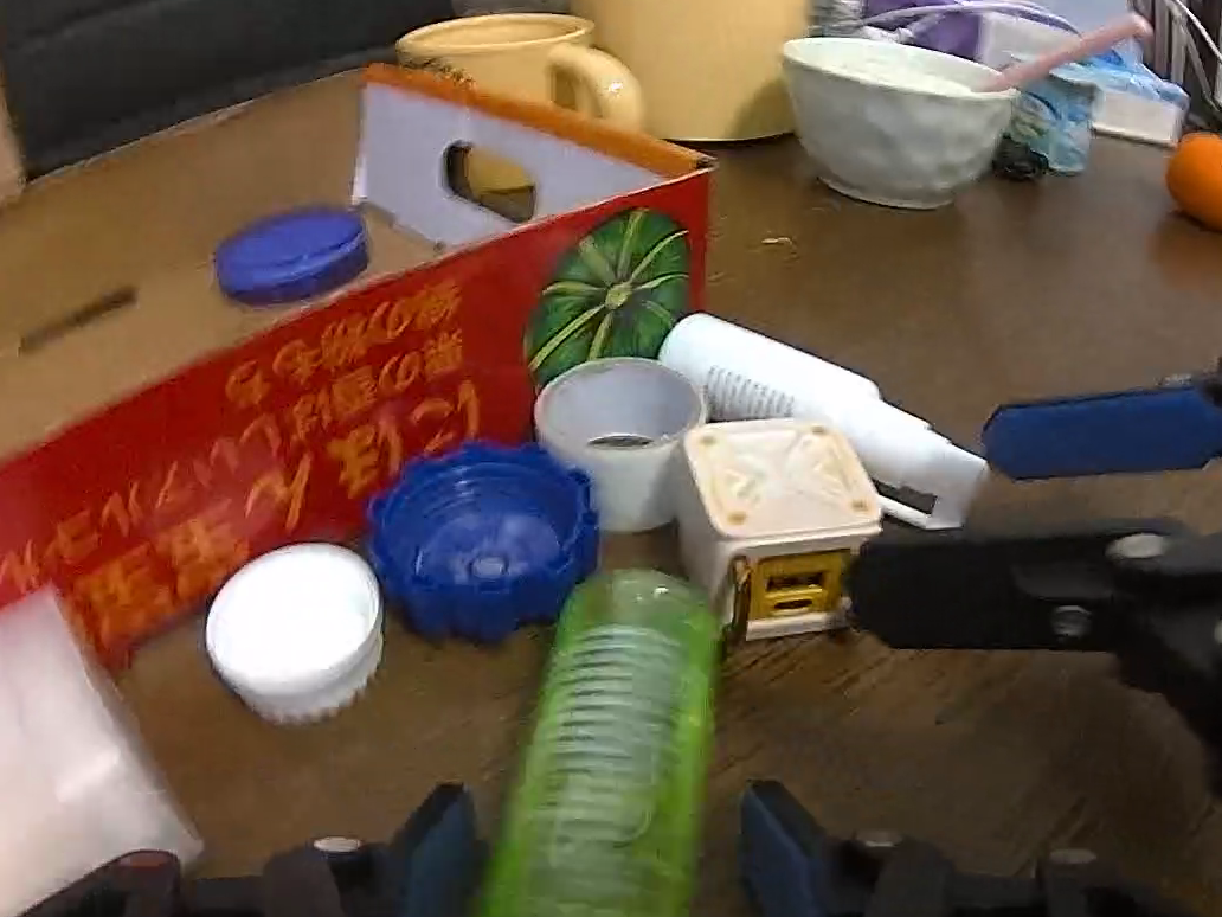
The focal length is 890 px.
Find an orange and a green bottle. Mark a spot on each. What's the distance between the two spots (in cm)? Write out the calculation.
Orange: pixel (1215, 177), depth ≈ 38.3 cm
Green bottle: pixel (600, 793), depth ≈ 13.6 cm
Offset in the image plane ≈ 44.4 cm
Depth offset = 38.3 - 13.6 = 24.7 cm
Total distance = √(offset in the image plane² + depth offset²) = √(44.4² + 24.7²) = 50.8 cm
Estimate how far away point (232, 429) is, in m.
0.18
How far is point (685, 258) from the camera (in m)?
0.24
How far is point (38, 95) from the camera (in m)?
0.33
